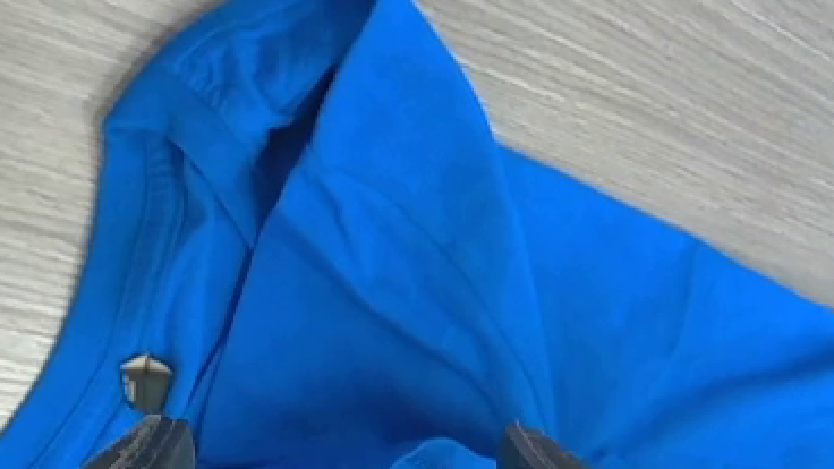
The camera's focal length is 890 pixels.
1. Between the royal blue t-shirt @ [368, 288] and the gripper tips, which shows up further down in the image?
The gripper tips are further down in the image.
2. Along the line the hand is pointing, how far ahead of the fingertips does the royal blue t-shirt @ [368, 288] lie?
The royal blue t-shirt @ [368, 288] is 4.8 in ahead.
